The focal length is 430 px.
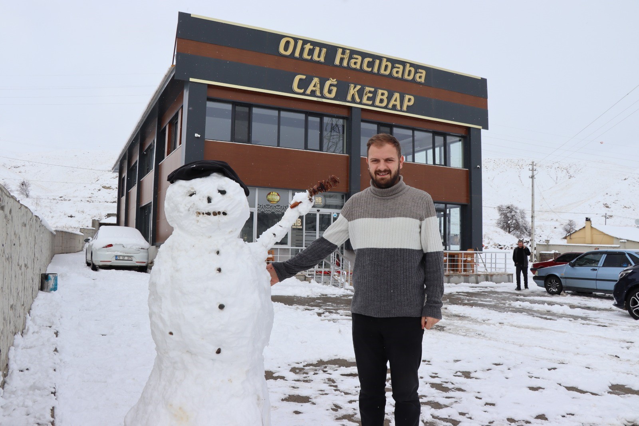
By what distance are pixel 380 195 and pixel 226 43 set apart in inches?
488

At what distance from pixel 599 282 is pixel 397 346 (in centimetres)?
1118

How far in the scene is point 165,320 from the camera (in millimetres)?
2199

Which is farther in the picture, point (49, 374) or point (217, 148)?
point (217, 148)

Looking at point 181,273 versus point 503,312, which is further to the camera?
point 503,312

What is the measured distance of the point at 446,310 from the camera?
27.9ft

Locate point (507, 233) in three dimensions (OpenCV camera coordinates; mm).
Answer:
(32965, 3601, 75500)

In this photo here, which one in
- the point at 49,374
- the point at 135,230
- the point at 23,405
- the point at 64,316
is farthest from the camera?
the point at 135,230

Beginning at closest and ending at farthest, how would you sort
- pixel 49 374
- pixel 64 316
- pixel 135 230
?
pixel 49 374, pixel 64 316, pixel 135 230

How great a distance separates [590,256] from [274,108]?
10.3 m

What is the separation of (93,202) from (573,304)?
7501cm

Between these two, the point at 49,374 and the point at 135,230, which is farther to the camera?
the point at 135,230

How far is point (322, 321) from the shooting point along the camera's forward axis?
255 inches

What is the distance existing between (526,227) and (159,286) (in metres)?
82.9

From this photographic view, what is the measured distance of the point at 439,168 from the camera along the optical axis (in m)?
16.9

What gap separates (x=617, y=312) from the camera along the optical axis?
29.0 feet

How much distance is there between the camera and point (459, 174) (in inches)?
683

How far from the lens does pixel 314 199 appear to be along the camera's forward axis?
2785 millimetres

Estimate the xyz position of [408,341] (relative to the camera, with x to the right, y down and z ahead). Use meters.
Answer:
(0.50, 0.72, 2.40)

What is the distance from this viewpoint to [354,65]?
15.3m

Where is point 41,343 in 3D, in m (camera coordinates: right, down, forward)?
(-2.64, 1.23, 4.09)

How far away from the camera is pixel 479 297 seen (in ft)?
36.4

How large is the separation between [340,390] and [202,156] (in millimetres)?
10405
